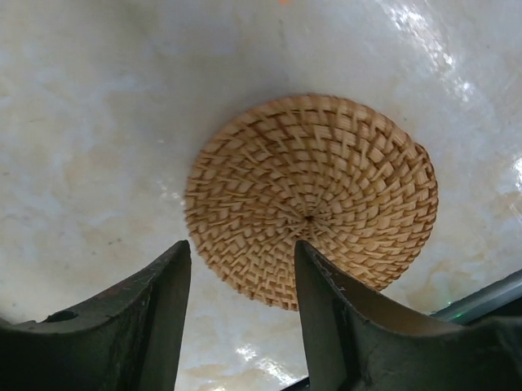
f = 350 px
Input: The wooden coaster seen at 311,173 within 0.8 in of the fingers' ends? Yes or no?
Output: no
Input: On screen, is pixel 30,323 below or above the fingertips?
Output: below
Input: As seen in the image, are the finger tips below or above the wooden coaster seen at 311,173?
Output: below
